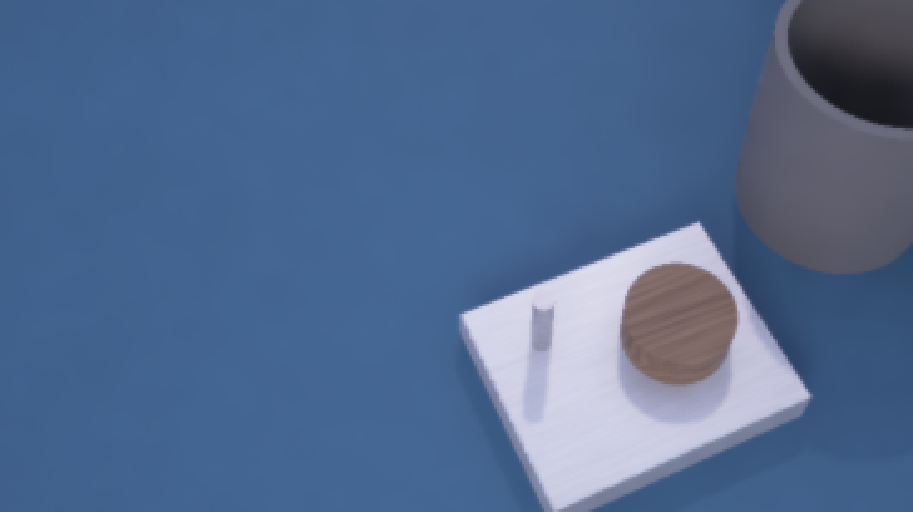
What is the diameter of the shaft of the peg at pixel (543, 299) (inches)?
0.2

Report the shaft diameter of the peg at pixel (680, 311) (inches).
1.0

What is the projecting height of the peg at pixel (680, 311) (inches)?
0.4

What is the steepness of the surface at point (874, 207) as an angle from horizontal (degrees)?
89

